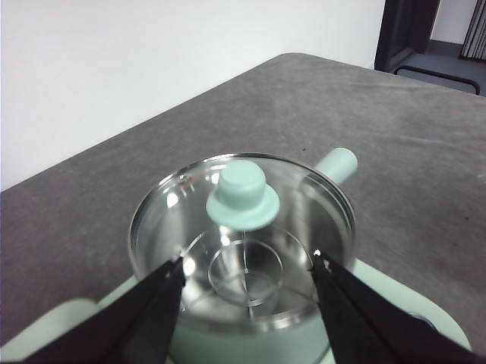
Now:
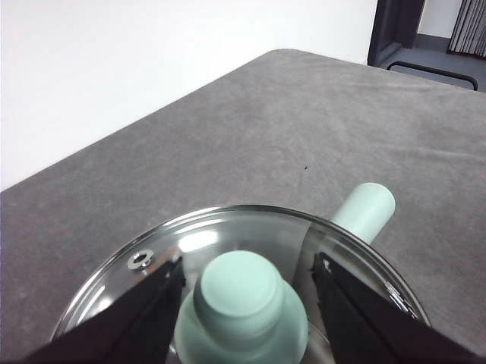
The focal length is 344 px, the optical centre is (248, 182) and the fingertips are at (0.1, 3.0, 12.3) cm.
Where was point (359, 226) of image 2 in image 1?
[330, 173]
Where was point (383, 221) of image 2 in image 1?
[349, 173]
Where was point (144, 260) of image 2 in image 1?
[185, 178]
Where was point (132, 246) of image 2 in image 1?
[179, 172]
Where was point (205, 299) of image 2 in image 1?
[223, 178]
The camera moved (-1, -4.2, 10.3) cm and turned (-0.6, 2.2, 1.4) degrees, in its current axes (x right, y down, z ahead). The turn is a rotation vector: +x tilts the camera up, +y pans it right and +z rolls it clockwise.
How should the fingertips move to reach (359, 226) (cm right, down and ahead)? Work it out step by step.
Match in image 1: (330, 173)
Lens distortion: small
Without the rotation = (330, 173) rotated by (0.6, -2.2, -1.4) degrees = (316, 168)
Parallax in y = 168 - 226 = -58 px
Pixels from centre = 168 - 182 = -14 px
Depth = (focal length · move down - pixels from centre · move ahead) / parallax = (344 · (-4.2) - (-14) · 10.3) / (-58) = (-1444.8 - (-144.2)) / (-58) = -1300.6 / (-58) = 22.4 cm
Right of the camera = (x - centre x) · depth / focal length = (359 - 248) · 22.4 / 344 = 7.2 cm
Down from the camera = (y - centre y) · depth / focal length = (226 - 182) · 22.4 / 344 = 2.9 cm
Offset = (right, down, depth) - fingertips = (7.2, 2.9, 22.4) - (0.1, 3.0, 12.3) = (7.1, -0.1, 10.1) cm
Is that point where the fingertips would close? no
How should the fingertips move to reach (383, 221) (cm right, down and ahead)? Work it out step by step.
Match in image 1: (349, 173)
Lens distortion: small
Without the rotation = (349, 173) rotated by (0.6, -2.2, -1.4) degrees = (335, 167)
Parallax in y = 167 - 221 = -54 px
Pixels from centre = 167 - 182 = -15 px
Depth = (focal length · move down - pixels from centre · move ahead) / parallax = (344 · (-4.2) - (-15) · 10.3) / (-54) = (-1444.8 - (-154.5)) / (-54) = -1290.3 / (-54) = 23.9 cm
Right of the camera = (x - centre x) · depth / focal length = (383 - 248) · 23.9 / 344 = 9.4 cm
Down from the camera = (y - centre y) · depth / focal length = (221 - 182) · 23.9 / 344 = 2.7 cm
Offset = (right, down, depth) - fingertips = (9.4, 2.7, 23.9) - (0.1, 3.0, 12.3) = (9.3, -0.3, 11.6) cm
Is that point where the fingertips would close? no
